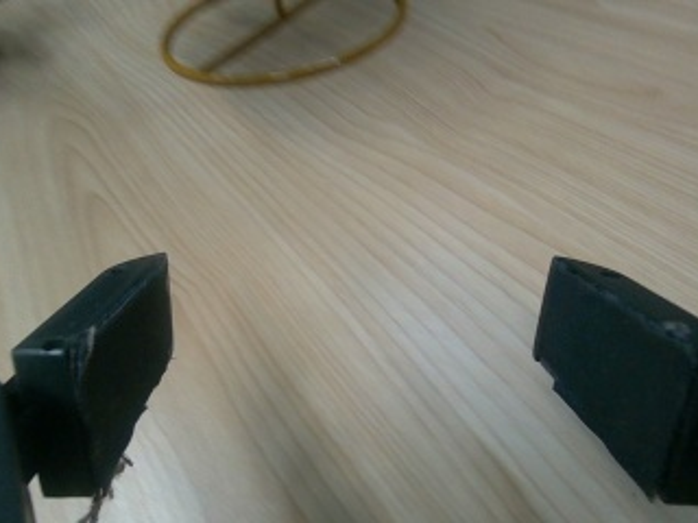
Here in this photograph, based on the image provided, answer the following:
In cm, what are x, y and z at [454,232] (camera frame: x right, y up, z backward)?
(3.7, 1.0, -17.2)

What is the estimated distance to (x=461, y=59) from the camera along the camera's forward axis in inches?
9.86

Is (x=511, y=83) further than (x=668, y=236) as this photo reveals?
Yes

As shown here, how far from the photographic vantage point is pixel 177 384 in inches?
5.48

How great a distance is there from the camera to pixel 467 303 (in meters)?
0.151

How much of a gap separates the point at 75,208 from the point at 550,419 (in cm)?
19.7

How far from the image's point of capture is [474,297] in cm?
15.2

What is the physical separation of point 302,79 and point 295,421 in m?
0.189

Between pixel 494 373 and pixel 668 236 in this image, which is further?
pixel 668 236

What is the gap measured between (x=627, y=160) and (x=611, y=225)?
0.123 feet

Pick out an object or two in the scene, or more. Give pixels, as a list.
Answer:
- ring [282, 44]

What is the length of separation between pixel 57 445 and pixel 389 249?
0.122 metres

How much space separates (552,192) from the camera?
180 millimetres

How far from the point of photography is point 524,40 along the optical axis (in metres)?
0.258

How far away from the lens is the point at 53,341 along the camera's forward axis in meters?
0.061

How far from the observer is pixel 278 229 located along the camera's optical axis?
0.589ft

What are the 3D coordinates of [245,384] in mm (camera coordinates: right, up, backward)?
(-31, -36, -138)

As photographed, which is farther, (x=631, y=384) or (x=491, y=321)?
(x=491, y=321)
